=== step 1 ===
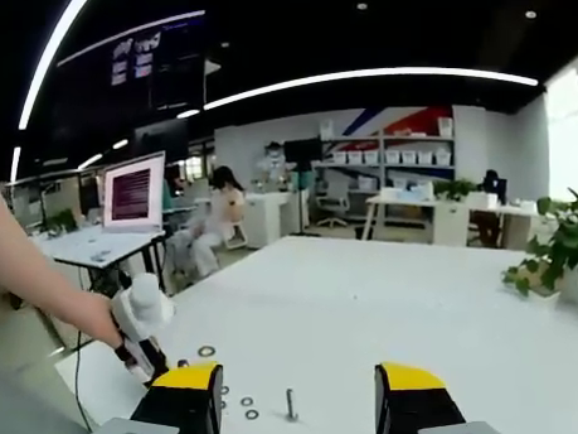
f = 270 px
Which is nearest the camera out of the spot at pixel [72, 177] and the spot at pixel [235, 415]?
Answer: The spot at pixel [235, 415]
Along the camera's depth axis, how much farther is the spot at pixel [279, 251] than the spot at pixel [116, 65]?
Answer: 0.51 m
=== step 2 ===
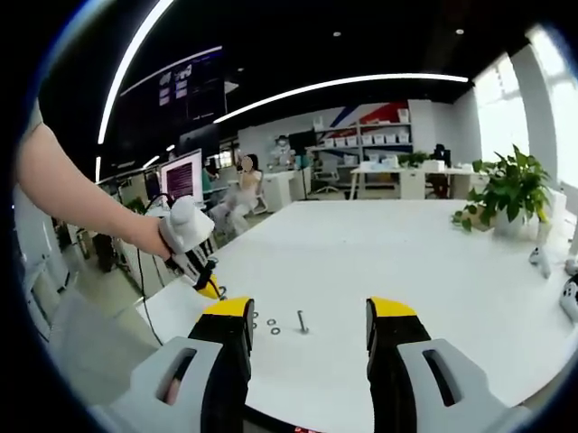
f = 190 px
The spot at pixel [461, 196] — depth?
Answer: 2.51 m
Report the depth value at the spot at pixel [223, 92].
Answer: 0.60 m
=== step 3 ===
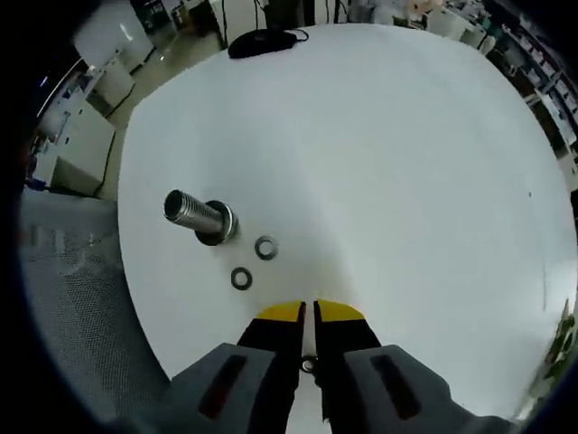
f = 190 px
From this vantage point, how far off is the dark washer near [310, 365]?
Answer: 0.12 m
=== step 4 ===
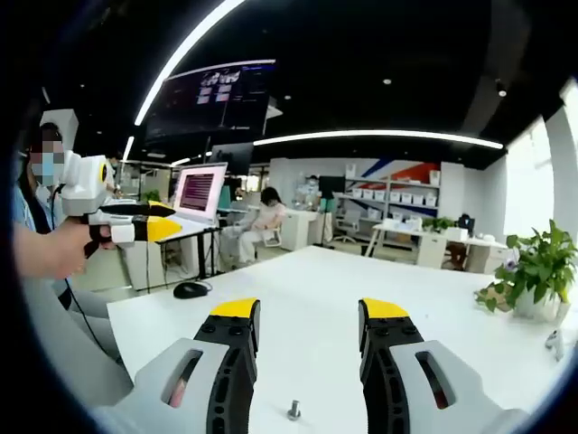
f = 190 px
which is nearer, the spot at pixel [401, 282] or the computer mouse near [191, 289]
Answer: The computer mouse near [191, 289]
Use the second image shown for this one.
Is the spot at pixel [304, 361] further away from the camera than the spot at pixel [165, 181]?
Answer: Nope
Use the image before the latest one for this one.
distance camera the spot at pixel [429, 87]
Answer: 0.19 m
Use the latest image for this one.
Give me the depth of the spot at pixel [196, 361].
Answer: 0.05 m
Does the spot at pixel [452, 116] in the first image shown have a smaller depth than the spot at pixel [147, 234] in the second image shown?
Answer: Nope
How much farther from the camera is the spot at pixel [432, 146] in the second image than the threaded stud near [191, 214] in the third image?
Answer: 4.00 m
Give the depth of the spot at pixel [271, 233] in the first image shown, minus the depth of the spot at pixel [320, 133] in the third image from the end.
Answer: -1.51 m
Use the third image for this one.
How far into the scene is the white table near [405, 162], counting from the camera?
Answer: 0.16 m
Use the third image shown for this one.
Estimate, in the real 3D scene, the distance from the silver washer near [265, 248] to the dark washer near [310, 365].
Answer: 0.11 m
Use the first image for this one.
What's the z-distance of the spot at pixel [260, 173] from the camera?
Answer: 5.86 m
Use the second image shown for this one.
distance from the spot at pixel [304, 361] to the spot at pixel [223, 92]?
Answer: 0.88 m
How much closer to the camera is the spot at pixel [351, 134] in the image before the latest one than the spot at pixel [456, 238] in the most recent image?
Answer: 2.06 m
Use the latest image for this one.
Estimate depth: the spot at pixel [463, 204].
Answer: 3.87 m
